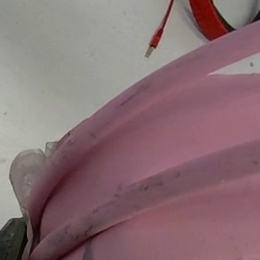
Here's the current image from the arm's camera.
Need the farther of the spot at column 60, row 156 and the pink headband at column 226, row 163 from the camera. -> the spot at column 60, row 156
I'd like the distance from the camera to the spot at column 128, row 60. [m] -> 0.524m
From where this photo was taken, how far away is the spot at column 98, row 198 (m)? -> 0.094m
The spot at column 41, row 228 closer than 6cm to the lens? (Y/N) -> N
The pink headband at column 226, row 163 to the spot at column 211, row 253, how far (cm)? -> 1.6cm
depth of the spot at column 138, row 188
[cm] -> 8.9cm
